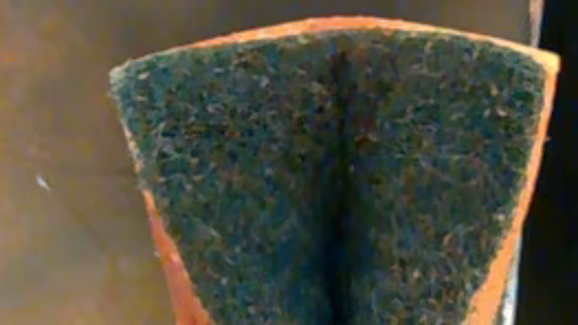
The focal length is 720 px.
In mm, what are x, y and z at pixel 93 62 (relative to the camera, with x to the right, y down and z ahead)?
(-42, -22, 160)

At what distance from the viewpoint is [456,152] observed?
8.6 cm

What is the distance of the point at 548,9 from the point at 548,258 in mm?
58

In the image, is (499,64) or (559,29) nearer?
(499,64)

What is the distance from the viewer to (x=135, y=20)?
16.1 cm

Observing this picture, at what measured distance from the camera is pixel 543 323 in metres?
0.153

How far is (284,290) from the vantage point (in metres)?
0.084

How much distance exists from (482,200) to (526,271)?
0.280 feet

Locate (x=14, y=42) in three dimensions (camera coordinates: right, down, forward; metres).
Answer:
(-0.058, -0.026, 0.158)

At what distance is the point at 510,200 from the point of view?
0.085m

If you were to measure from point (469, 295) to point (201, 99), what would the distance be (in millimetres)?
40

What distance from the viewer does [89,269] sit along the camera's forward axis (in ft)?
0.523

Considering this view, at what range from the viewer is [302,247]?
8.6 cm

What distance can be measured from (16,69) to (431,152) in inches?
4.16

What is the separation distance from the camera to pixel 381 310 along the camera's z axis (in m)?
0.083

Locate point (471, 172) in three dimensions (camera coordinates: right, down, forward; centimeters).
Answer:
(2.2, 0.1, 8.5)

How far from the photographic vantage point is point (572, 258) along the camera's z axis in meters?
0.146

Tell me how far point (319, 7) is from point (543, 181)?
6.4 centimetres

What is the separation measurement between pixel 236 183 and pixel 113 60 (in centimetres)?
8.3
